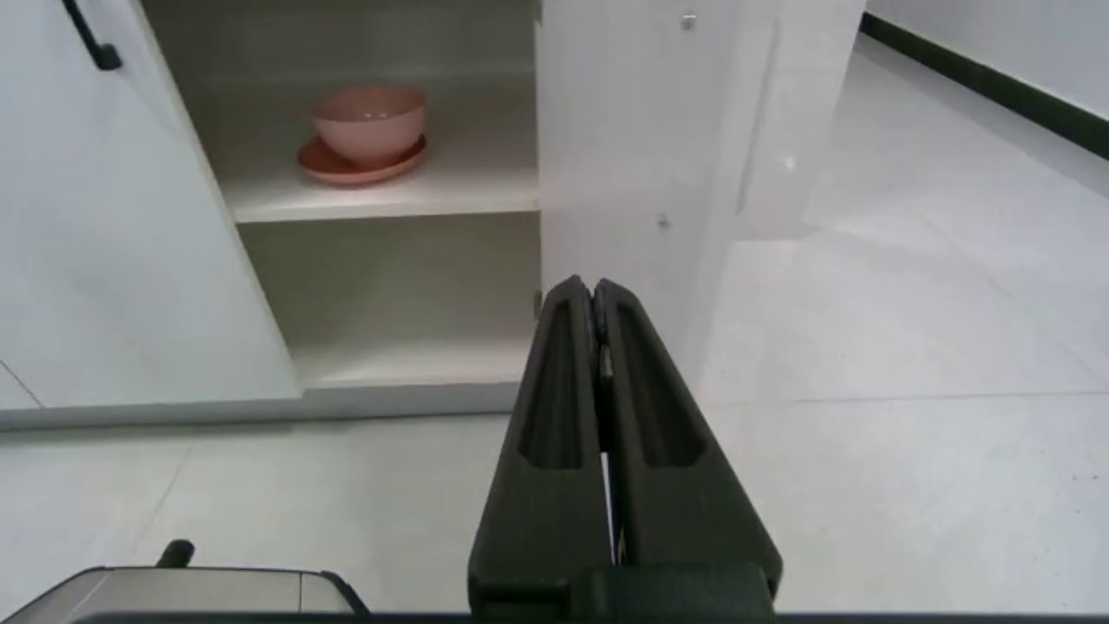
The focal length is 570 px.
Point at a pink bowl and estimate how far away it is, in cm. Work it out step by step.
Pixel: (359, 130)
Edges: (320, 129), (424, 123)
Span in pixels = √((424 − 320)² + (129 − 123)²) = 104 px
Actual span ≈ 12.5 cm
Distance from the camera = focal length × actual span ÷ span in pixels = 570 × 12.5 ÷ 104 = 68.5 cm
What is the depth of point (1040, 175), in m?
1.495
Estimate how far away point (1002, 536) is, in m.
0.787
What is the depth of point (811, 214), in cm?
137.3
